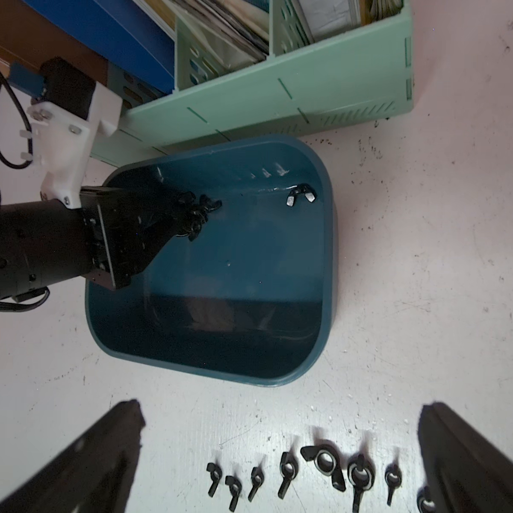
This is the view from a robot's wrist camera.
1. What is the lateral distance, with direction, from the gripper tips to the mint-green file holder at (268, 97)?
Left 0.6 inches.
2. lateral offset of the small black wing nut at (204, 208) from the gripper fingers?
Left 3.5 inches.
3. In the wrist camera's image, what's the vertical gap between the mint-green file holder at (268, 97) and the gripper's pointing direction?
Up 3.6 inches.
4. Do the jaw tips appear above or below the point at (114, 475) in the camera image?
Above.
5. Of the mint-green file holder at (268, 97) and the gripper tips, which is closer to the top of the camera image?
The mint-green file holder at (268, 97).
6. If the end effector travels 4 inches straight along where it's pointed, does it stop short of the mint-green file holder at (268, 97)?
Yep.
